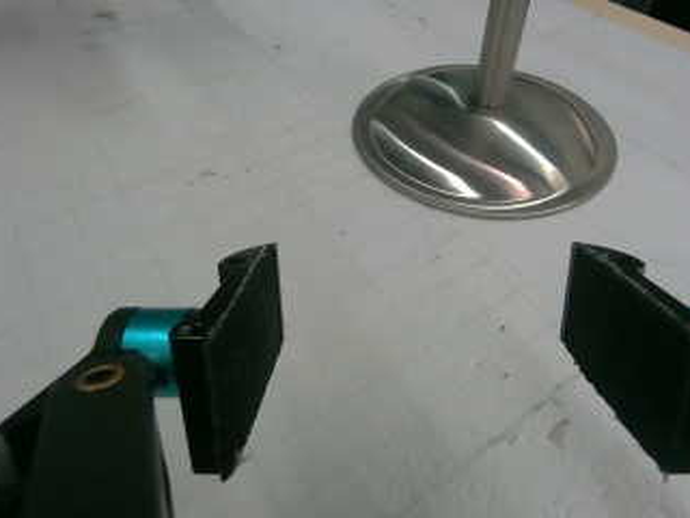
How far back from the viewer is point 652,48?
32.7 centimetres

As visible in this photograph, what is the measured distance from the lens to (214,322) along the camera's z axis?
7.3cm

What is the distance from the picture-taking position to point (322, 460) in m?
0.15

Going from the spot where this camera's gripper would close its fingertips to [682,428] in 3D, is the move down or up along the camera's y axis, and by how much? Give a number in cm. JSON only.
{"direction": "down", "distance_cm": 1.9}

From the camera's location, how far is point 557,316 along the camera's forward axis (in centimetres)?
17.9

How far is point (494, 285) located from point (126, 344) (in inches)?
5.87

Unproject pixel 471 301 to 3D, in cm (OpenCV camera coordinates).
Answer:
(5.1, 1.7, 18.6)

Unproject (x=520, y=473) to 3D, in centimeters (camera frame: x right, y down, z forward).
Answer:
(5.5, 6.7, 14.2)

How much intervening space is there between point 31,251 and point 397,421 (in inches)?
6.97

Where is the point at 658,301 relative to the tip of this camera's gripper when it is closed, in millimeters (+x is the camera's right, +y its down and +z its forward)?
(35, 1, -38)

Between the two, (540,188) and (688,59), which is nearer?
(540,188)

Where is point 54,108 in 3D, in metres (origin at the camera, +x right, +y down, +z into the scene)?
(-0.176, -0.091, 0.294)

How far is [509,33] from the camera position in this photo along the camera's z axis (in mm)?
222

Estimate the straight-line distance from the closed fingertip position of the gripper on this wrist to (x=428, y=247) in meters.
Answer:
0.10

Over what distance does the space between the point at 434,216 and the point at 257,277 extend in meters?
0.14

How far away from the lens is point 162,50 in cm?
34.3

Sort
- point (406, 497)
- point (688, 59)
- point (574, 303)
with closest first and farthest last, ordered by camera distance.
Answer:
point (574, 303) < point (406, 497) < point (688, 59)

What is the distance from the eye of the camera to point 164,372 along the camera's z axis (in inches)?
3.01

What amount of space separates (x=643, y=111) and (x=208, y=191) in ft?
0.85

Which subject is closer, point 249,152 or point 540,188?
point 540,188

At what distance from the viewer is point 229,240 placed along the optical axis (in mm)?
214

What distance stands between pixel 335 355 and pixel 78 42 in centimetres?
32.8

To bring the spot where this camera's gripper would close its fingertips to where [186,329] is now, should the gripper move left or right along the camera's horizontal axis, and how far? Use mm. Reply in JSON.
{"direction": "left", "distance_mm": 40}

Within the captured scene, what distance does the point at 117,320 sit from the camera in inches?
3.23

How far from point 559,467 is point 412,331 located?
66 millimetres

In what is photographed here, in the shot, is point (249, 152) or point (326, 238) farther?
point (249, 152)

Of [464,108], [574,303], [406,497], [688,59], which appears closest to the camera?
[574,303]
